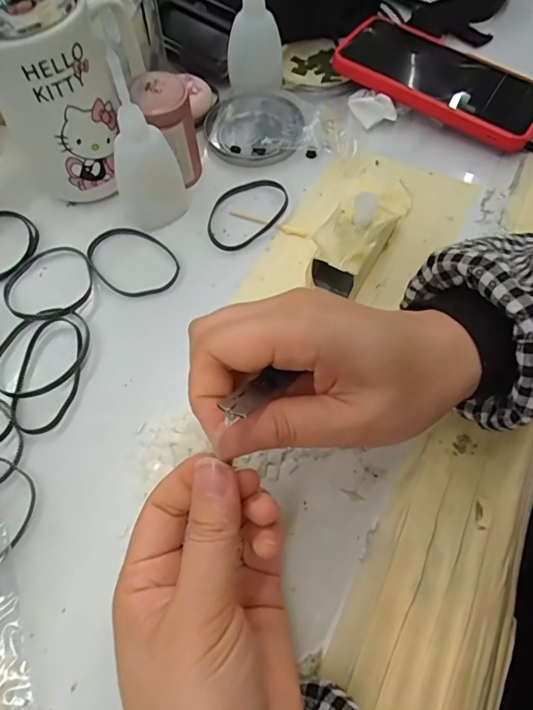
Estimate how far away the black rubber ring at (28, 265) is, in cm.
30.4
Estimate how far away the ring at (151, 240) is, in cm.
31.3
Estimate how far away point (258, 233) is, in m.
0.329
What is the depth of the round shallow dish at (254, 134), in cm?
37.0
